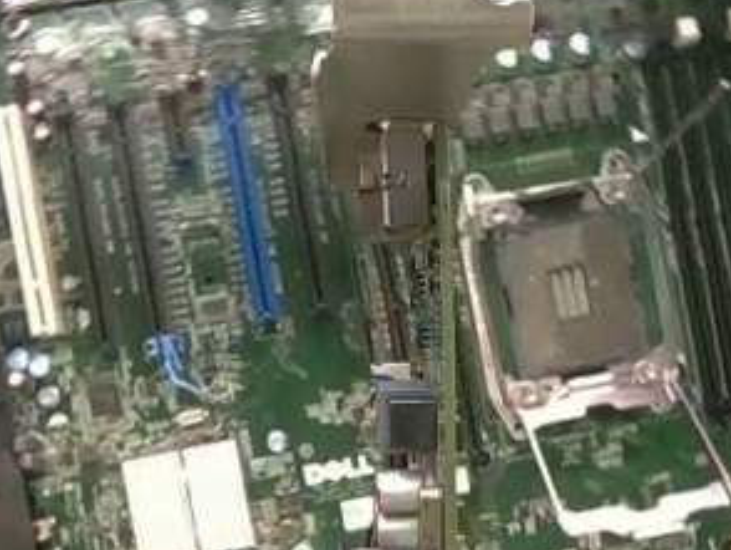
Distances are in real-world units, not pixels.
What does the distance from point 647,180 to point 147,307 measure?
0.649 feet

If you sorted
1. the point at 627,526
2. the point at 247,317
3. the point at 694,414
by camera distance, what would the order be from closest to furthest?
the point at 627,526 → the point at 694,414 → the point at 247,317

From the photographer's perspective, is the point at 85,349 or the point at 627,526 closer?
the point at 627,526

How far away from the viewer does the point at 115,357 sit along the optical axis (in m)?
0.37

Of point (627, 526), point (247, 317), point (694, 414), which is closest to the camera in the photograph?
point (627, 526)

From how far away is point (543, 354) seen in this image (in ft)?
1.23

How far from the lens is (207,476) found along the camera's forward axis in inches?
14.11

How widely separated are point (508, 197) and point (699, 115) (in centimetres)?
8.0

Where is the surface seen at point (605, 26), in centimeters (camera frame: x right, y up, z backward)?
(9.3, 9.5, -39.7)

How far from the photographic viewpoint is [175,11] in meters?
0.39

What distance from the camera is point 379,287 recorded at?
0.38 meters

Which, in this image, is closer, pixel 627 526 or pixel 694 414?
pixel 627 526

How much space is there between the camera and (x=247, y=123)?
0.39 meters

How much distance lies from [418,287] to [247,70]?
10.6 centimetres

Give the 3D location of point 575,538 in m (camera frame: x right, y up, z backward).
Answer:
(0.081, -0.102, -0.369)

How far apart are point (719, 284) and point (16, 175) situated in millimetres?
270

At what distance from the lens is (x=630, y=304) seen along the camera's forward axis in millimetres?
381

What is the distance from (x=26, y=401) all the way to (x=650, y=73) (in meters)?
0.27

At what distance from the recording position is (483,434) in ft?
1.22

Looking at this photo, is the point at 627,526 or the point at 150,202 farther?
the point at 150,202

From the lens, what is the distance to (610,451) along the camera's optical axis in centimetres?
37.4

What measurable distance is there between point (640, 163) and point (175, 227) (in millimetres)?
181

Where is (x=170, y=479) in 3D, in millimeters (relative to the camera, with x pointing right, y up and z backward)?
(-73, -76, -357)
